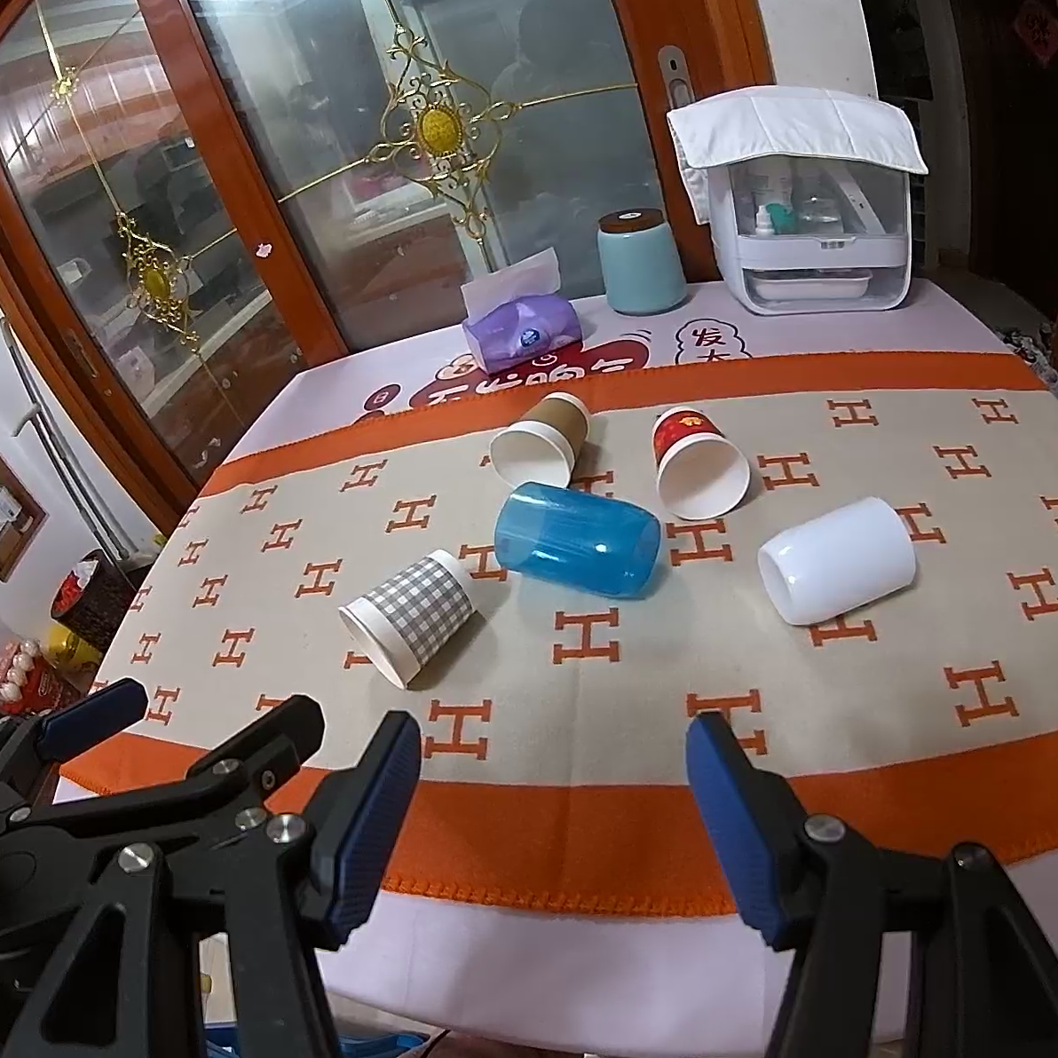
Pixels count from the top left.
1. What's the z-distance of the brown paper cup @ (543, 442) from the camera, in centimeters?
44.0 cm
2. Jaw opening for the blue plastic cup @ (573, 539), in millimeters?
65 mm
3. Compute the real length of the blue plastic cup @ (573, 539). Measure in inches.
4.5 in
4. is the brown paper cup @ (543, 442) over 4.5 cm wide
Yes
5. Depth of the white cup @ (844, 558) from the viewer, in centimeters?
29.6 cm
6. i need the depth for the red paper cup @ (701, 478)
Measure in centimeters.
39.5 cm
